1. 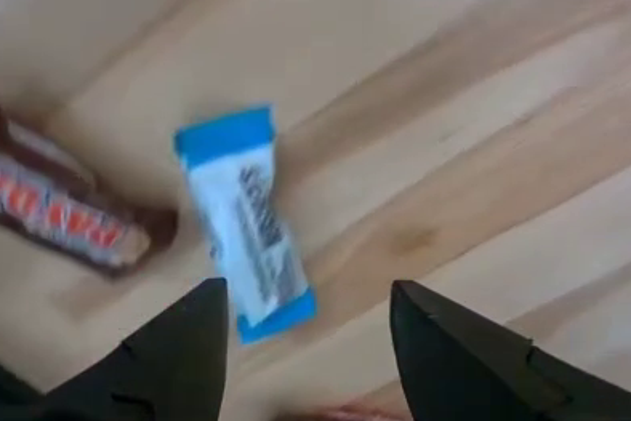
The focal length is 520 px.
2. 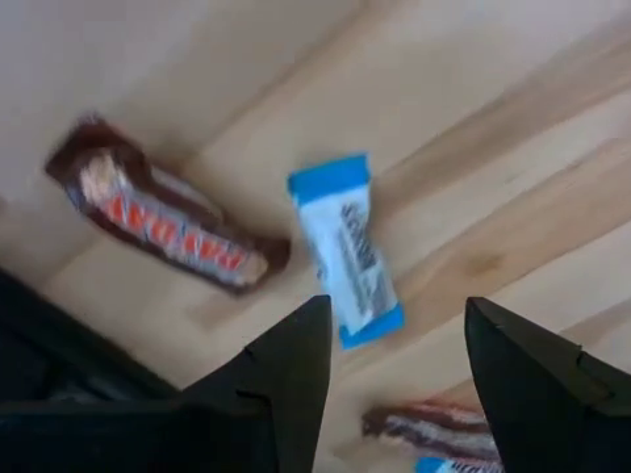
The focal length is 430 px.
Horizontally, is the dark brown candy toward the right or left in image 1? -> left
